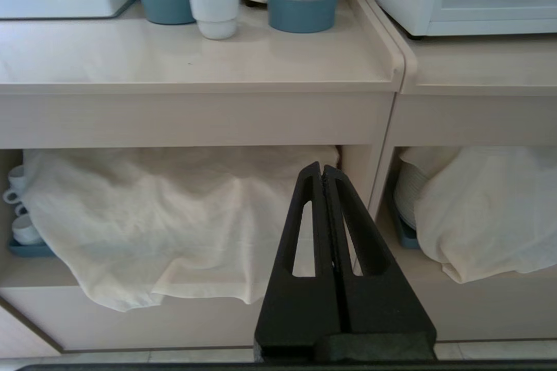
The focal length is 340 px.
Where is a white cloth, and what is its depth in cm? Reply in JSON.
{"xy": [158, 219], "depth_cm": 72.9}
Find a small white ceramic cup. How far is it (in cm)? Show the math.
Position in the image: (25, 233)
Endpoints: (16, 218), (31, 244)
Size in the image = √((31 - 16)² + (244 - 218)²) = 30 px
Physical size ≈ 6.9 cm
Depth = focal length × physical size / size in the image = 340 × 6.9 / 30 = 78.2 cm
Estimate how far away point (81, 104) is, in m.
0.436
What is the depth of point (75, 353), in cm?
100.3
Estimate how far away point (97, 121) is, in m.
0.456
